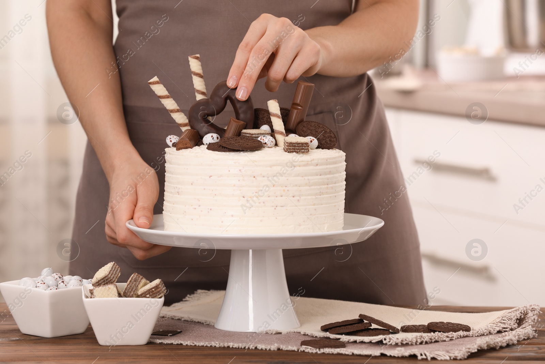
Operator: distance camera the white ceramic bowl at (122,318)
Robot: 99.2 cm.
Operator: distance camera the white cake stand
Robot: 108.0 cm.
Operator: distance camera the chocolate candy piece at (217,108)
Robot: 109.7 cm.
